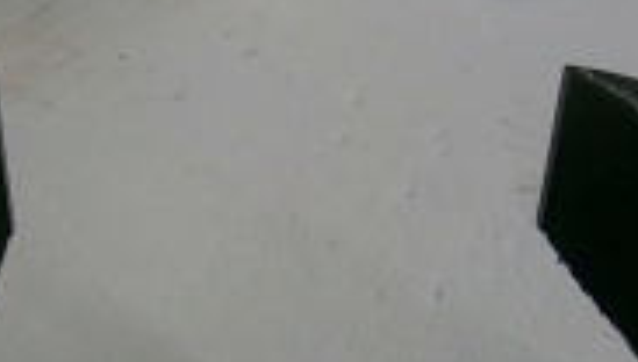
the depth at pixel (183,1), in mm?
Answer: Around 278 millimetres.
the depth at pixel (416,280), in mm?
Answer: Around 187 millimetres.
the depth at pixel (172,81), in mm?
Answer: Around 242 millimetres.
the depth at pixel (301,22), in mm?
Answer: Around 269 millimetres.
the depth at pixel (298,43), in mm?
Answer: Around 260 millimetres.
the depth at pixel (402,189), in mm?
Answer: Around 210 millimetres.
